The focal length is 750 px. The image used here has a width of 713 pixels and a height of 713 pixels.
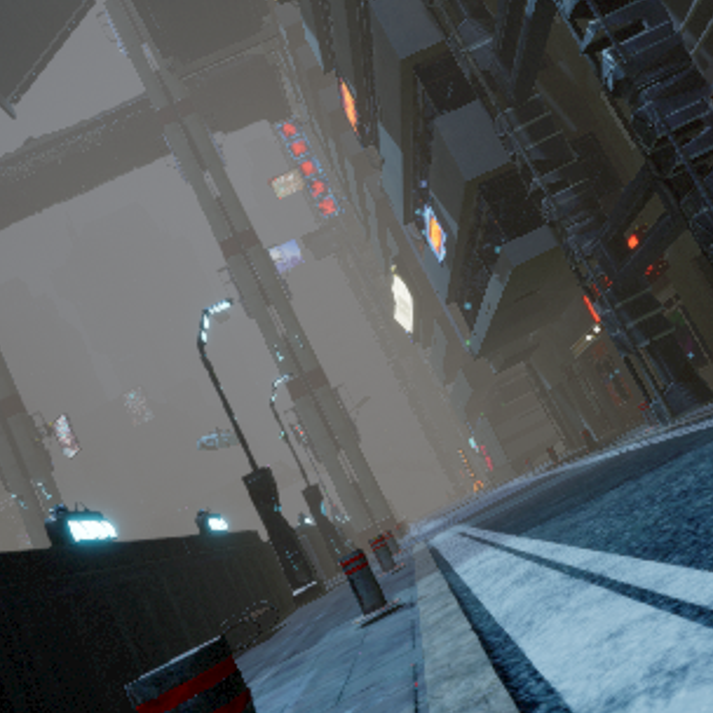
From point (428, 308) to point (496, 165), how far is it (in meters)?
29.5

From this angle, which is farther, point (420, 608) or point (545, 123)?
point (545, 123)

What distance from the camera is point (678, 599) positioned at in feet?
7.96

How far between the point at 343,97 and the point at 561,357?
11058 mm

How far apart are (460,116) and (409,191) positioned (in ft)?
22.3

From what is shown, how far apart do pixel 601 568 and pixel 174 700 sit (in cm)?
259

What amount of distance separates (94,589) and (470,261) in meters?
13.7

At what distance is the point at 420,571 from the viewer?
8823 mm

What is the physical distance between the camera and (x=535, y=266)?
50.4 ft

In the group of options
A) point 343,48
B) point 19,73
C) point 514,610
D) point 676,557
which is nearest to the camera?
point 676,557

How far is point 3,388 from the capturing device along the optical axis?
140 ft

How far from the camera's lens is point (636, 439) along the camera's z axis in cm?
1378

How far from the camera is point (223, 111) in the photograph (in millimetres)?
49955

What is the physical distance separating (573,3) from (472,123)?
5653 mm

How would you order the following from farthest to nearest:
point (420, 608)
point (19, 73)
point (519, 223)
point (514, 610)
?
point (19, 73), point (519, 223), point (420, 608), point (514, 610)

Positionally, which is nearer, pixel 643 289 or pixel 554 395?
pixel 643 289

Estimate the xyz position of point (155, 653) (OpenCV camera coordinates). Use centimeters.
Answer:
(-223, 336, 860)

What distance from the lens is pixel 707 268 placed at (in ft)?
45.0

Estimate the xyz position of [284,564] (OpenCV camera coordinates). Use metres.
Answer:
(-1.45, 4.42, 15.95)

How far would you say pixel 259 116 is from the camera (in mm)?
52122

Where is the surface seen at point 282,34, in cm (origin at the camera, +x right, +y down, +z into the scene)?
(-427, -1963, 4704)

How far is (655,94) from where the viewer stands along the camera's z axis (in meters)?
9.16

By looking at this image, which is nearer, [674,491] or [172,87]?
[674,491]
